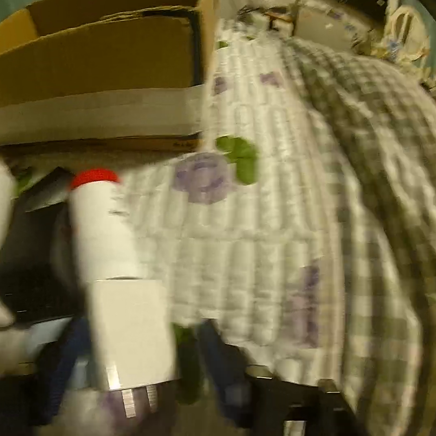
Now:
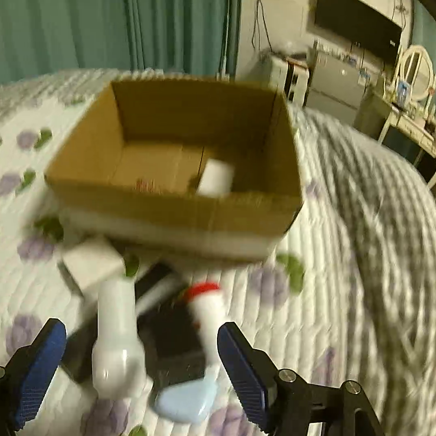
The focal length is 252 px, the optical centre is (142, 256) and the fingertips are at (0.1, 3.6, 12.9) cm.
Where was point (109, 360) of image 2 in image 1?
out of view
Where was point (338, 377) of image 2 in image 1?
[332, 318]
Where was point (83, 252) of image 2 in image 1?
out of view
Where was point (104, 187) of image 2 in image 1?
out of view
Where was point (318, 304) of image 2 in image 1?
[284, 199]
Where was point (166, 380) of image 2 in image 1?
[15, 308]
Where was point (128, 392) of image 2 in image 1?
out of view
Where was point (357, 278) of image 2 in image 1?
[344, 165]
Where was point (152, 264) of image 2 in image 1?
[49, 172]
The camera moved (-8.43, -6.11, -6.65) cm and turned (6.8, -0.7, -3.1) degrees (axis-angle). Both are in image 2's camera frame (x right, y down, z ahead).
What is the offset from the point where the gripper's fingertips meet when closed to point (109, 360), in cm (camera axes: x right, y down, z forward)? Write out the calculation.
Same point in image 1: out of view, so can't triangulate
Estimated depth ~ 17.4 cm
Right of the camera ~ -2.4 cm
Down from the camera ~ 7.7 cm
Offset = (right, down, depth) - fingertips = (-2.4, 7.7, 17.4) - (0.1, 3.6, 12.9) = (-2.5, 4.1, 4.5) cm
Would closing now pinch that exact spot? no
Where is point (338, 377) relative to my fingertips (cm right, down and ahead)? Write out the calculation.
Same point in image 1: (332, 318)
Lens distortion: too large to triangulate
Estimated depth ~ 15.1 cm
Right of the camera ~ 17.3 cm
Down from the camera ~ 10.7 cm
Offset = (right, down, depth) - fingertips = (17.3, 10.7, 15.1) - (0.1, 3.6, 12.9) = (17.2, 7.1, 2.2) cm
Would closing now pinch that exact spot? no
